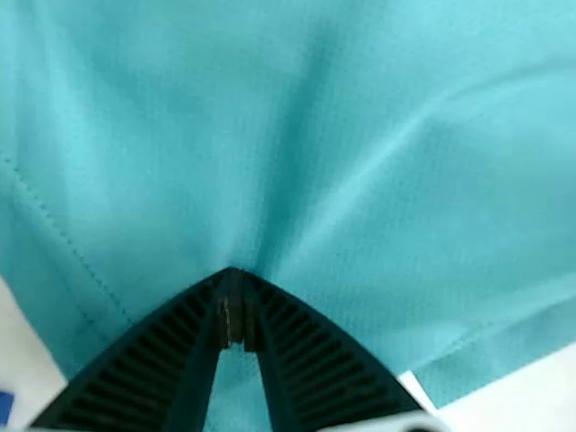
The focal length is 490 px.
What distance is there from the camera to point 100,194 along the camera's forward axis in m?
0.12

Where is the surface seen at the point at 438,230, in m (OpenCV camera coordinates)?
(0.040, 0.004, 0.134)

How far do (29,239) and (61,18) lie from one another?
0.05 m

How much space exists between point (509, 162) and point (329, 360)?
74 millimetres

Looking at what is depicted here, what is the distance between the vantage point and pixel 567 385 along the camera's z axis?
0.14 metres

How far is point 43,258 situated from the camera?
117 millimetres

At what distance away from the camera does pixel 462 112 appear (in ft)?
0.41

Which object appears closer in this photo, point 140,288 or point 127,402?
point 127,402

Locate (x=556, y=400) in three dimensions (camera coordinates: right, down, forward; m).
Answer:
(0.073, 0.050, 0.139)

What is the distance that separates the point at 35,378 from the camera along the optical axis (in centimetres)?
12.6

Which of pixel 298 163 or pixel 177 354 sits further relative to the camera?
pixel 298 163

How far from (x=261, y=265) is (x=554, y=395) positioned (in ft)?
0.29

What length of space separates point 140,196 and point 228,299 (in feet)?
0.11

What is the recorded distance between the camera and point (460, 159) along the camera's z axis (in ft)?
0.42

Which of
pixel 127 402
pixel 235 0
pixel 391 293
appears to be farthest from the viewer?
pixel 391 293

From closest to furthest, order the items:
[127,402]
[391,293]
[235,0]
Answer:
[127,402], [235,0], [391,293]

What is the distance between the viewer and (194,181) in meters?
0.12

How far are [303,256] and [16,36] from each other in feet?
0.27

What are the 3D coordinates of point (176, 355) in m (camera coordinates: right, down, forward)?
(-0.022, 0.027, 0.095)

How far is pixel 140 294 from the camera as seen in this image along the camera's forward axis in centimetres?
12.5

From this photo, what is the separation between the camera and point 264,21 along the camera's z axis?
0.11 meters

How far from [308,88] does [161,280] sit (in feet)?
0.20
